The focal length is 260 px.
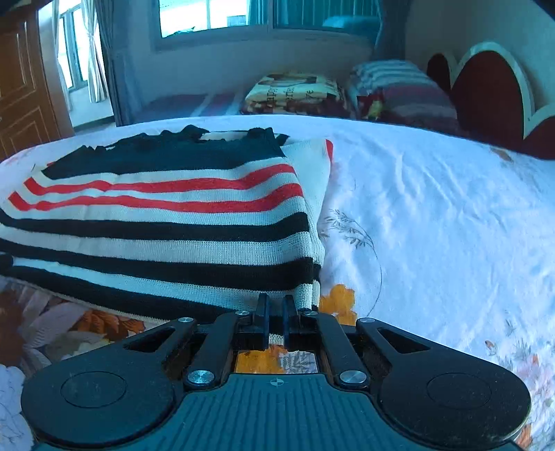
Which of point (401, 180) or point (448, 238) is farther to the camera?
point (401, 180)

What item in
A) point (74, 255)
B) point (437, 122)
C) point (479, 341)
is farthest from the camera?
point (437, 122)

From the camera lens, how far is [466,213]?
22.0 cm

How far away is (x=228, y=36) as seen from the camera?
1323 millimetres

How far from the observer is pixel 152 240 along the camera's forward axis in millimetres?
162

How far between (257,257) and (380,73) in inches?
56.81

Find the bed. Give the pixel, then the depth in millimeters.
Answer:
(451,226), 209 millimeters

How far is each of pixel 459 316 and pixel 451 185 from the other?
0.585 feet

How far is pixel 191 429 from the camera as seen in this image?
0.04 metres

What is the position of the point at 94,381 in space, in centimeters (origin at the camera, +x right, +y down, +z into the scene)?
(-4.6, 3.5, 4.5)

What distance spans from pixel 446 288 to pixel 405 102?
1179 mm

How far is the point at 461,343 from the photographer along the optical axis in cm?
13.2

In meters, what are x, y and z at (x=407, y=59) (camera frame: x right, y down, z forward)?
(0.902, -1.261, 1.327)

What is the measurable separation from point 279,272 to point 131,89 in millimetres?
2007

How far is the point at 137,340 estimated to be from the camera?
67 millimetres

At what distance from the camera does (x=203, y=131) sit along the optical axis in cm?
32.7

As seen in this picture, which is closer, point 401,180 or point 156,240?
point 156,240

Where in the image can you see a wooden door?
(24,87)

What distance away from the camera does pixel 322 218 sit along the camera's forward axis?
22.2cm
